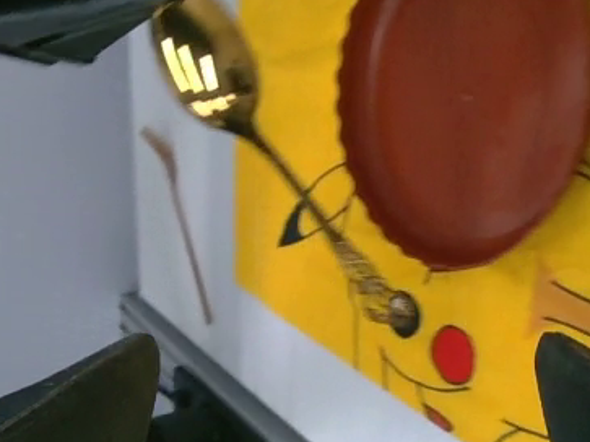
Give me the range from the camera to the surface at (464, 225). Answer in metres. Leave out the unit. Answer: 0.329
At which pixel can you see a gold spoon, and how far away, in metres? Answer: (234, 98), 0.228 metres
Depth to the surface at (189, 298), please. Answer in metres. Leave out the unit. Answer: 0.679
